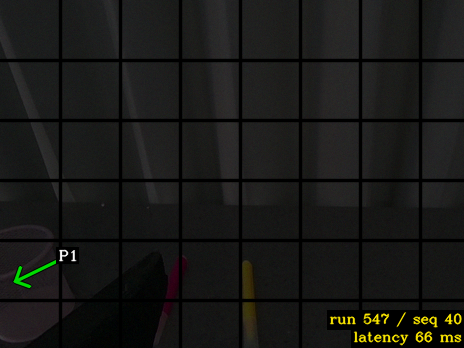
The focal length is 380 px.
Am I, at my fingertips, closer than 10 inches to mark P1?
no
